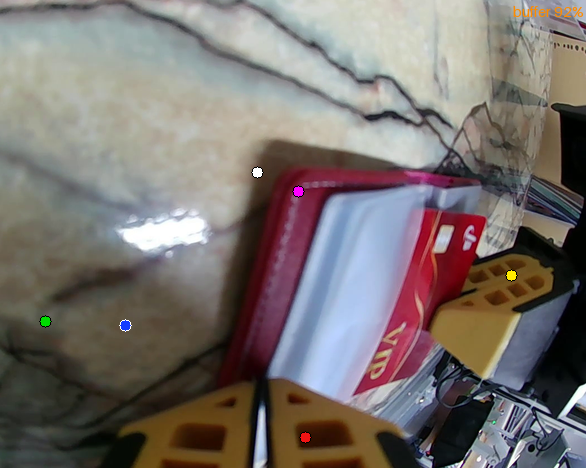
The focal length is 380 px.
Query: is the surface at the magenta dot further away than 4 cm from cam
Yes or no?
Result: yes
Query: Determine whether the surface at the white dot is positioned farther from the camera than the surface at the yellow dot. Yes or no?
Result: no
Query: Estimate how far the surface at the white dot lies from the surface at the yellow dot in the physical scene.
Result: 14 cm
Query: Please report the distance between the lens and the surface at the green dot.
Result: 5 cm
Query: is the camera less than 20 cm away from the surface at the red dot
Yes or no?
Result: yes
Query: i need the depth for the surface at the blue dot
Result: 6 cm
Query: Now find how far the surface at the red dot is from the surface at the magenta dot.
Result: 5 cm
